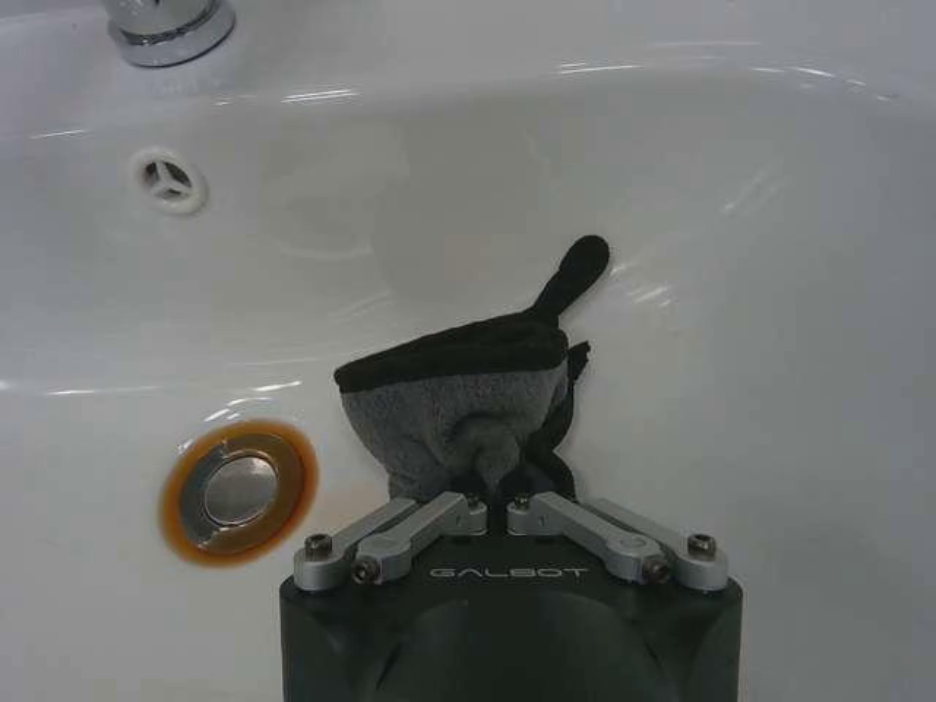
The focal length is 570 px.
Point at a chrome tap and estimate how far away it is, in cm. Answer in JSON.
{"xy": [167, 25], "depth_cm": 22.3}
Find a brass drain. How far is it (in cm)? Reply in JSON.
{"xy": [239, 490], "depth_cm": 25.2}
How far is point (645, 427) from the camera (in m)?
0.23
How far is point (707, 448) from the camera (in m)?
0.22
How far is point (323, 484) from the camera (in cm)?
24.7
